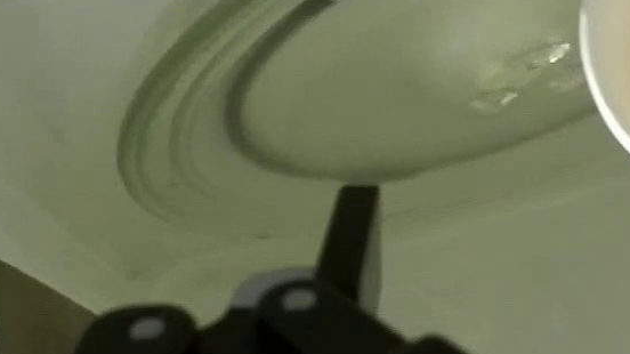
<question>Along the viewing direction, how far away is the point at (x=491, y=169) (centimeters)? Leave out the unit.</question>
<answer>37.5</answer>
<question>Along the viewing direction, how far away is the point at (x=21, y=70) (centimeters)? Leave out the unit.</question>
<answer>20.8</answer>
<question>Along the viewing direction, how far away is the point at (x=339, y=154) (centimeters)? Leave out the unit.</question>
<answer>30.3</answer>
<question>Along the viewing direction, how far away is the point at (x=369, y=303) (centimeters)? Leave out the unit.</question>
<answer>13.9</answer>
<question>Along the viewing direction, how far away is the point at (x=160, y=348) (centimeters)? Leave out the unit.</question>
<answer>10.8</answer>
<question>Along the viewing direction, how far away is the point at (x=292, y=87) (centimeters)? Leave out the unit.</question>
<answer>24.4</answer>
